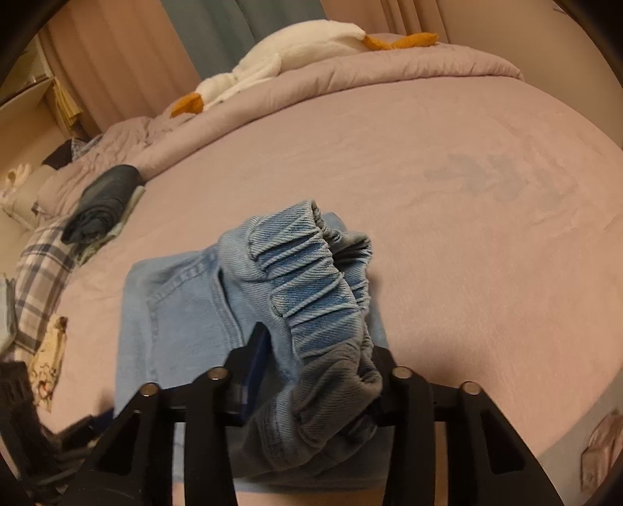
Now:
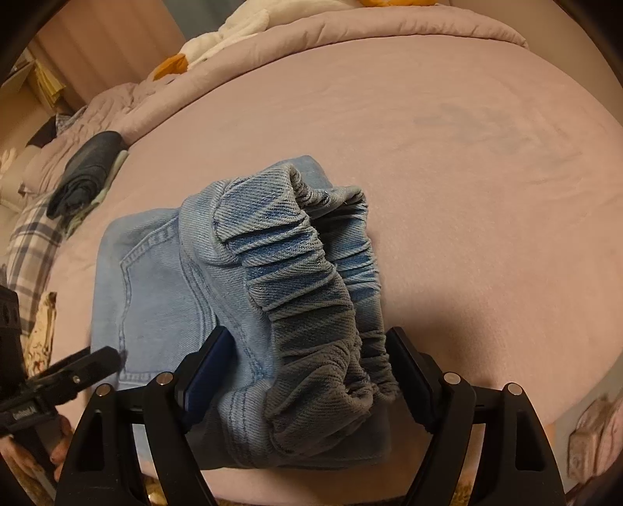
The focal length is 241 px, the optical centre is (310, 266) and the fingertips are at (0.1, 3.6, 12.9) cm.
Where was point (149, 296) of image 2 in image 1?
[178, 330]
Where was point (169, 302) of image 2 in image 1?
[198, 332]
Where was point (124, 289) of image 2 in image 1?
[151, 324]
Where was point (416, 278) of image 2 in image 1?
[427, 326]
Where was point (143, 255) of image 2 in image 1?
[174, 291]
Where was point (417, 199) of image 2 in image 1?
[431, 254]
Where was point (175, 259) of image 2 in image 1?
[205, 290]
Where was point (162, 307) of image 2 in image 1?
[191, 338]
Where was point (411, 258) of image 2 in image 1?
[423, 309]
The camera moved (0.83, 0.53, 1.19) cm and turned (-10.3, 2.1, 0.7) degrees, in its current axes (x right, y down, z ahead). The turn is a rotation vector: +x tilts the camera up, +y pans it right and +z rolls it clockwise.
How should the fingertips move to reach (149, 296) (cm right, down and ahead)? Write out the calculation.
Same point in image 1: (178, 330)
Lens distortion: too large to triangulate
Estimated depth ≈ 14.0 cm
Right of the camera ≈ -11.3 cm
Down from the camera ≈ 2.1 cm
From the fingertips = (right, down, depth) - fingertips = (-11.3, 2.1, 14.0) - (0.1, 3.6, 12.9) = (-11.4, -1.5, 1.1) cm
Between the fingers? no
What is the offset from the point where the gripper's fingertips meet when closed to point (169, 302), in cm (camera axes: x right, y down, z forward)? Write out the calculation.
Same point in image 1: (198, 332)
Lens distortion: too large to triangulate
Estimated depth ≈ 13.3 cm
Right of the camera ≈ -9.0 cm
Down from the camera ≈ 2.3 cm
From the fingertips = (right, down, depth) - fingertips = (-9.0, 2.3, 13.3) - (0.1, 3.6, 12.9) = (-9.1, -1.3, 0.4) cm
Between the fingers? no
